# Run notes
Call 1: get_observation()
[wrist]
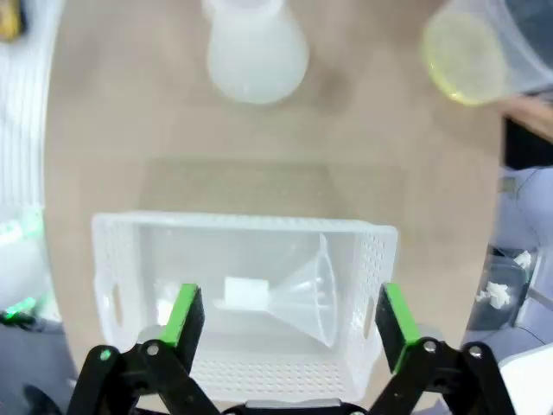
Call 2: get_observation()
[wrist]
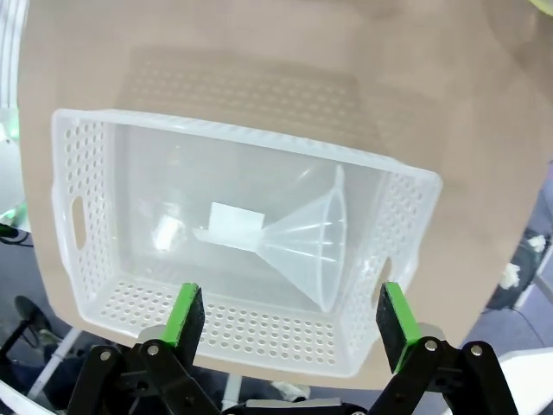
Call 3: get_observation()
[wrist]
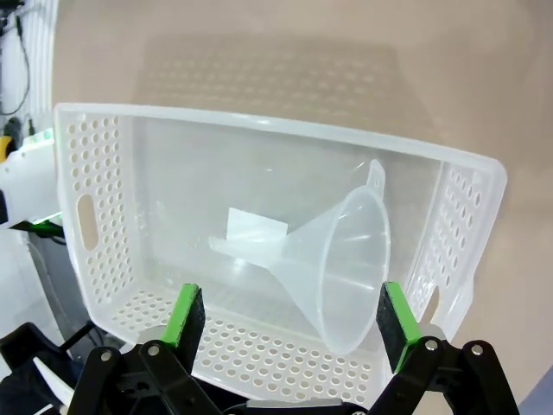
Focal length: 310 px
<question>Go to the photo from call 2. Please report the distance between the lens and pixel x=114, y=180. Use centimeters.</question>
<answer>Around 28.8cm.</answer>
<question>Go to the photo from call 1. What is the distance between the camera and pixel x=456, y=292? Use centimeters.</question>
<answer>About 37.3cm.</answer>
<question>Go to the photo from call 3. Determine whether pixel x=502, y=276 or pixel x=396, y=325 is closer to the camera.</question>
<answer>Going with pixel x=396, y=325.</answer>
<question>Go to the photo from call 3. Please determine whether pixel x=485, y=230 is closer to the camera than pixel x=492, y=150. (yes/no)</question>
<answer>Yes.</answer>
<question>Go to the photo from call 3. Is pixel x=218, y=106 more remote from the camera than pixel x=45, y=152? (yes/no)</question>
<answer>No.</answer>
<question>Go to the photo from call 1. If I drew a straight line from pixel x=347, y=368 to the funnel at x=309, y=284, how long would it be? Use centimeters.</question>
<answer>Close to 13.6cm.</answer>
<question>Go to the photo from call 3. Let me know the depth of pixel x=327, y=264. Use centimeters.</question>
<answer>Somewhere near 24.4cm.</answer>
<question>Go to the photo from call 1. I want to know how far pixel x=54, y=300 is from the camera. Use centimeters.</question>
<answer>About 48.4cm from the camera.</answer>
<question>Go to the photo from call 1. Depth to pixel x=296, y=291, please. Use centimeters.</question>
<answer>36.2cm from the camera.</answer>
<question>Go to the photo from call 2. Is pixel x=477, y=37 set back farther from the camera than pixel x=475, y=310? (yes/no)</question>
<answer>No.</answer>
